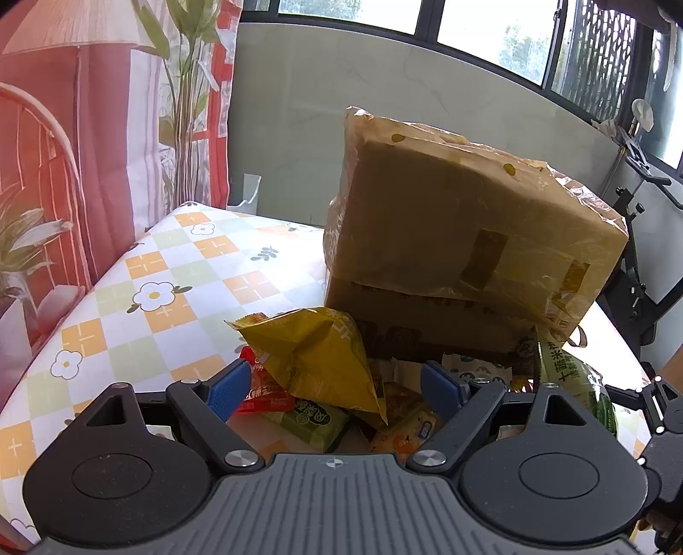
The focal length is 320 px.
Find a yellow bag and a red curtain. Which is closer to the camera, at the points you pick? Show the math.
Yellow bag: at (316, 354), depth ≈ 22.9 cm
Red curtain: at (98, 128), depth ≈ 29.6 cm
Comparison: 22.9 < 29.6
Closer to the camera: yellow bag
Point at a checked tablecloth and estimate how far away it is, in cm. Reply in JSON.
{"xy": [171, 265], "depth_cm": 39.9}
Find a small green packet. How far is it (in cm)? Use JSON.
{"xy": [312, 423], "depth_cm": 24.5}
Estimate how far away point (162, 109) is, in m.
0.427
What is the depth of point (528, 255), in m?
0.241
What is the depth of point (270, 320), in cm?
22.1
